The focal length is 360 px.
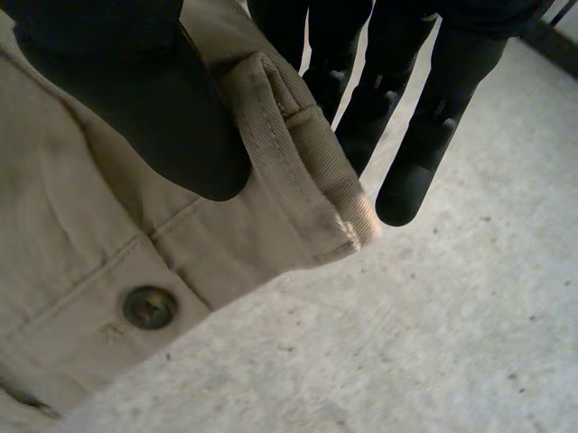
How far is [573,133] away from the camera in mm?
960

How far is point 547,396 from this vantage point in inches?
23.65

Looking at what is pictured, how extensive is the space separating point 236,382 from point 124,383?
0.511 feet

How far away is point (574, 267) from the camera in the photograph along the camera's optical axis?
2.451 ft

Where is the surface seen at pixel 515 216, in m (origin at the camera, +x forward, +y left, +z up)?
(0.781, -0.507, -0.008)

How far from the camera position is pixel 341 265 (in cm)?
63.8

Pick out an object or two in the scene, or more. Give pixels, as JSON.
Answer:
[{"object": "waistband", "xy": [298, 152]}, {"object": "dark button", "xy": [149, 307]}]

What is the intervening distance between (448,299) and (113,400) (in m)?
0.571

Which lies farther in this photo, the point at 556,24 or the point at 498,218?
the point at 556,24

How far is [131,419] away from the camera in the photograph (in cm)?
47.7

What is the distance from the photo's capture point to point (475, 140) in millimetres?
873

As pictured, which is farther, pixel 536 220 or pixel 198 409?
pixel 536 220

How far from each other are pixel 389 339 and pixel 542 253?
0.421 m

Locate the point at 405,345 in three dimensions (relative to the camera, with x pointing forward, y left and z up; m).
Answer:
(0.594, -0.201, -0.222)

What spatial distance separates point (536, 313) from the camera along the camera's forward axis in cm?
67.5

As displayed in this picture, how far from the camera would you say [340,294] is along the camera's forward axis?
2.007 ft

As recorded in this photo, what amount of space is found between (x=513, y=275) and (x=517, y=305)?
0.202 ft
